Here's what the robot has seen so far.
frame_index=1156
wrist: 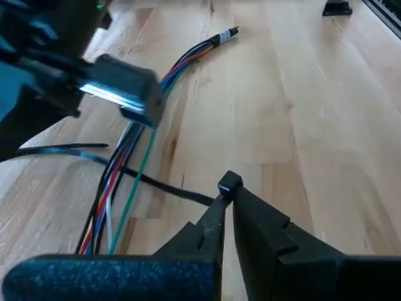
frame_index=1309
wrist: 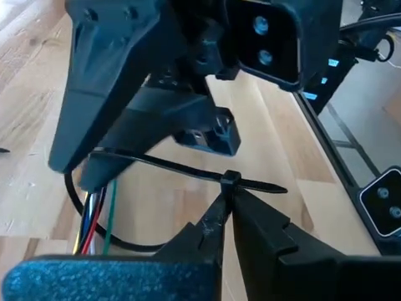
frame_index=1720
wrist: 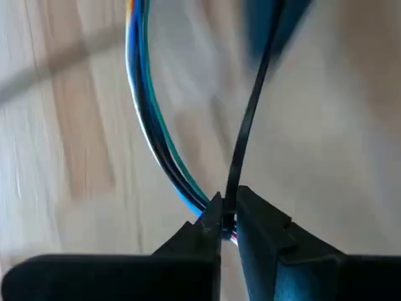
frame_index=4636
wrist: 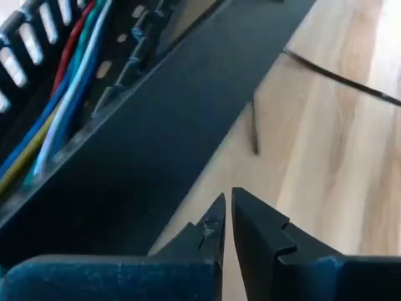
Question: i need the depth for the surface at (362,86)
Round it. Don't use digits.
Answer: Twenty-one centimetres

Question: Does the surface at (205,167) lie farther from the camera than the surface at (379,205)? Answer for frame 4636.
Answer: No

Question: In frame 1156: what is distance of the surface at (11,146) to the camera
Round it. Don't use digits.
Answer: Seventeen centimetres

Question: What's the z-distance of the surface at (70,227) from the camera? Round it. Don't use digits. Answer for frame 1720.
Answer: Sixteen centimetres

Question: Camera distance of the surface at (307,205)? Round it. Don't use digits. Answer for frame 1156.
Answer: Sixteen centimetres

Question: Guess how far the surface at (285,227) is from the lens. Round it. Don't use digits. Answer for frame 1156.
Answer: Seven centimetres

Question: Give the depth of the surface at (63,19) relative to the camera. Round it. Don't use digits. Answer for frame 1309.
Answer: Thirty-six centimetres

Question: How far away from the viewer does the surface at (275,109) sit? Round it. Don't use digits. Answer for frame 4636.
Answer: Eighteen centimetres

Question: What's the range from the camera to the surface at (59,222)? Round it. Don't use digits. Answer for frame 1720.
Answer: Sixteen centimetres

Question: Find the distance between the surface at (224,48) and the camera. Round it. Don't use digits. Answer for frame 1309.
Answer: Fifteen centimetres

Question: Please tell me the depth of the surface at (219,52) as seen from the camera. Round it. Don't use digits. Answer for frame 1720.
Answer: Sixteen centimetres

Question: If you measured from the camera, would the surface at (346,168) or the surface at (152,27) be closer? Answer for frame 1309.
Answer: The surface at (152,27)

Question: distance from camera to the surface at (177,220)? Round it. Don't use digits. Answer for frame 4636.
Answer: Fourteen centimetres

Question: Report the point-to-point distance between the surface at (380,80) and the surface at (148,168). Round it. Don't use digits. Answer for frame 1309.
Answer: Three hundred twenty-one centimetres

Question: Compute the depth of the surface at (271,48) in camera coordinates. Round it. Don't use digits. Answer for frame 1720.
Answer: Fifteen centimetres

